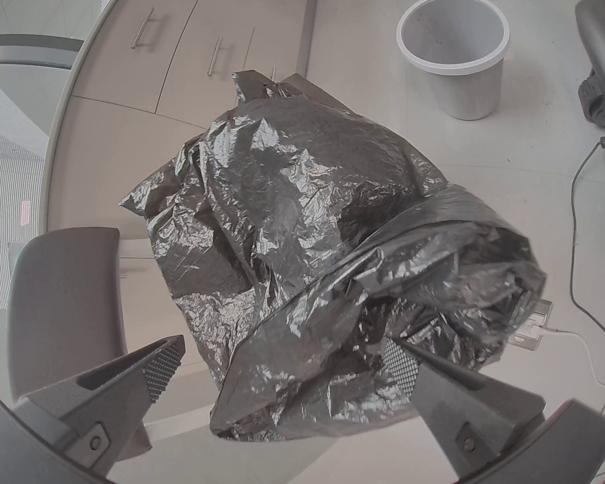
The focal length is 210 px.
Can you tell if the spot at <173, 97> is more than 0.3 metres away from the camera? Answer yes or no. Yes
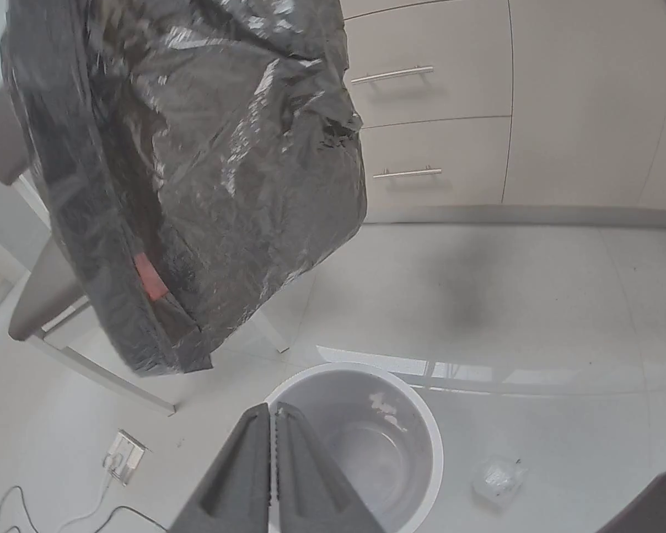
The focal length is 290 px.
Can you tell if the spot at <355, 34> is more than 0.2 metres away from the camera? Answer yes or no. Yes
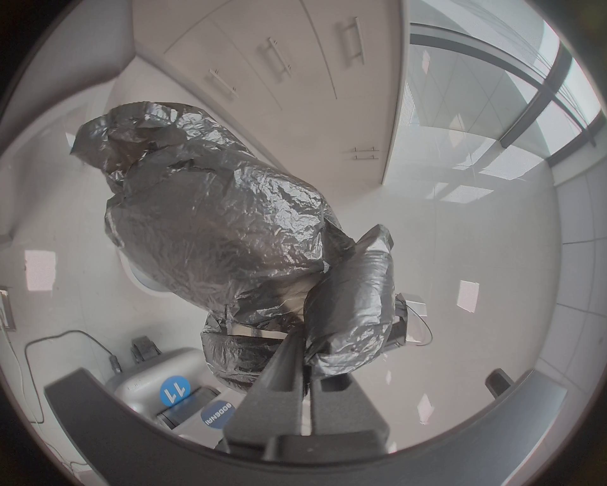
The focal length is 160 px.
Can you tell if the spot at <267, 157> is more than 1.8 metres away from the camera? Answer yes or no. No
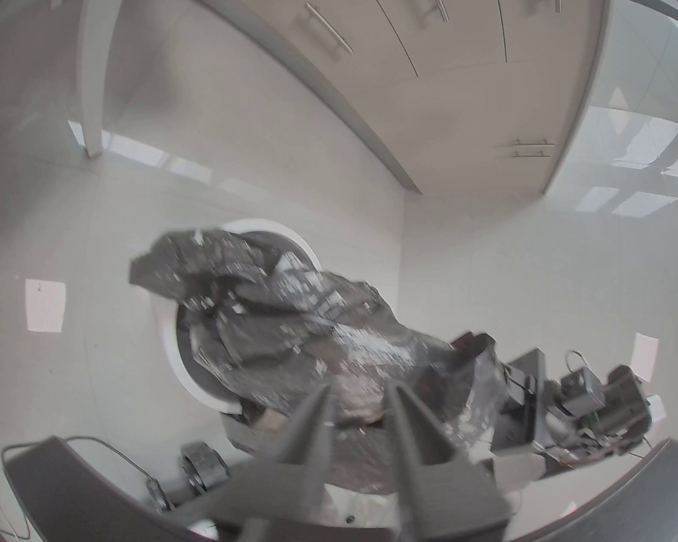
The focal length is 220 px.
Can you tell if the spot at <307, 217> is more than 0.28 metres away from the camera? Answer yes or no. Yes
